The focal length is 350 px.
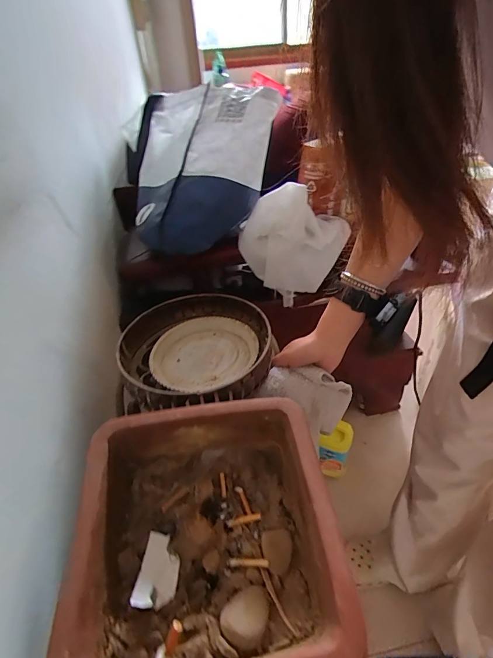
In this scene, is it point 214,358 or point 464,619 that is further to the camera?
point 464,619

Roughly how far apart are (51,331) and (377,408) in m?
1.001

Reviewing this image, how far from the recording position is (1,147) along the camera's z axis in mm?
423

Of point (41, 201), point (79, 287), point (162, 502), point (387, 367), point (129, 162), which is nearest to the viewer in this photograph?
point (162, 502)

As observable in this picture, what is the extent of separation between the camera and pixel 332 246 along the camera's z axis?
0.746 metres

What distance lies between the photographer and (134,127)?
2.712 feet

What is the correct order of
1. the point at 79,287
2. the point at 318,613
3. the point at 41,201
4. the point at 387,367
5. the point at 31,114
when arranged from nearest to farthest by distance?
the point at 318,613 → the point at 41,201 → the point at 79,287 → the point at 31,114 → the point at 387,367

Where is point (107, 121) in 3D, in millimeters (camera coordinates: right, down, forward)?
(-440, -657, 1102)

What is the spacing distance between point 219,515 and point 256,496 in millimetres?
45

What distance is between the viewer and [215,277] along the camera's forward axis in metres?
0.830

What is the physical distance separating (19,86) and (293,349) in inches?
27.82

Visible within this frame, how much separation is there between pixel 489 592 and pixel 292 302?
0.665m

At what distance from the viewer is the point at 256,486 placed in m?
0.399

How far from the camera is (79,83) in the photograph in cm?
95.7

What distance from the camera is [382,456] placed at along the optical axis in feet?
3.620

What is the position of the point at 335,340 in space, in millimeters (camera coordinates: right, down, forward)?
(119, 16, 462)

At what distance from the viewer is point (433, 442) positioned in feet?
1.933

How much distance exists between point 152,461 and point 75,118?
0.832 metres

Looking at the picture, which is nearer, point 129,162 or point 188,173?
point 188,173

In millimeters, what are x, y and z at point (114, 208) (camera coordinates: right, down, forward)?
(-345, -313, 905)

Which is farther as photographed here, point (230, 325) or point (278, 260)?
point (278, 260)

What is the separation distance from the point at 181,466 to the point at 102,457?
0.100 metres

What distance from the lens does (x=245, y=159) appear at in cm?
67.8
